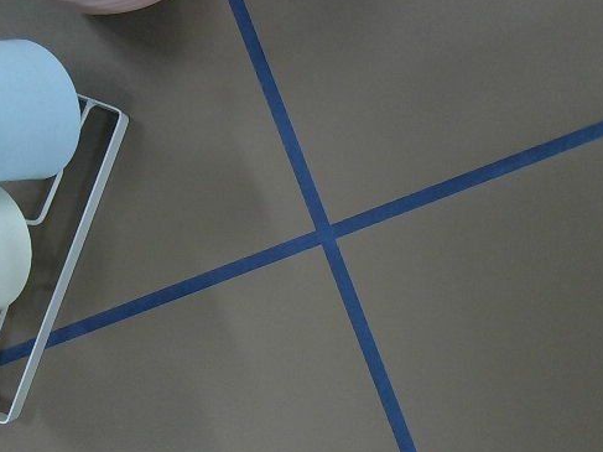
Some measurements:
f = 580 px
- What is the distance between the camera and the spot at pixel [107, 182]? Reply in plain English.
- That's 400 millimetres.
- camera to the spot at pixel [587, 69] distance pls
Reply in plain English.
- Close to 388 millimetres.
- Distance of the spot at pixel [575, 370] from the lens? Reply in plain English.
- 372 millimetres, roughly.
